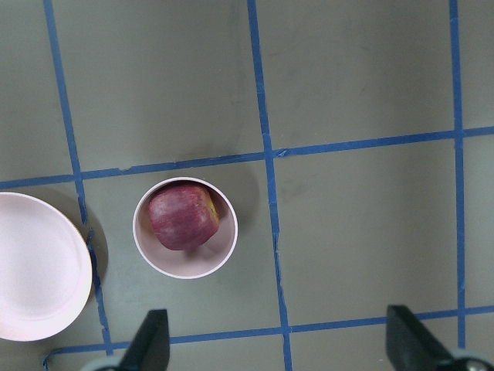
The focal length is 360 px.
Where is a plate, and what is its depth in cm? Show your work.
Location: (45, 260)
Edge pixels: (45, 202), (45, 337)
Span in the image = 337 - 202 = 135 px
Actual span ≈ 17.7 cm
Distance from the camera = focal length * actual span / span in the image = 360 * 17.7 / 135 = 47.2 cm
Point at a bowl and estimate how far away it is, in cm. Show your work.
Location: (196, 263)
Edge pixels: (133, 228), (237, 228)
Span in the image = 237 - 133 = 104 px
Actual span ≈ 11.9 cm
Distance from the camera = focal length * actual span / span in the image = 360 * 11.9 / 104 = 41.2 cm
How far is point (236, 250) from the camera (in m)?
0.465
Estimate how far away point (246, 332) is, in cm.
48.3
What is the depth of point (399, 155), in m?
0.440
